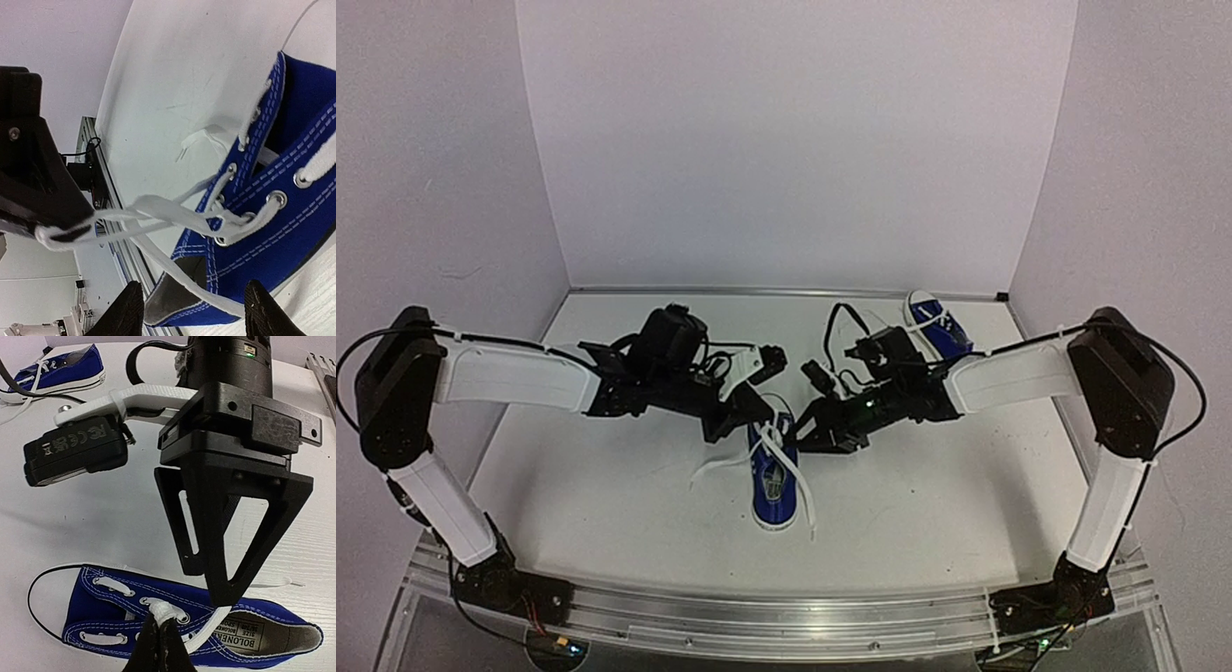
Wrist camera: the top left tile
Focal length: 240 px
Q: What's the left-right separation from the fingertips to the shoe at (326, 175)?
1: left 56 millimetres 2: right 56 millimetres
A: 2
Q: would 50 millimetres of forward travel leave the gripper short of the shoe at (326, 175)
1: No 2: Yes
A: 1
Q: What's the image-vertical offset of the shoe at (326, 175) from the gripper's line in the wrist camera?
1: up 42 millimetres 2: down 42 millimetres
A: 1
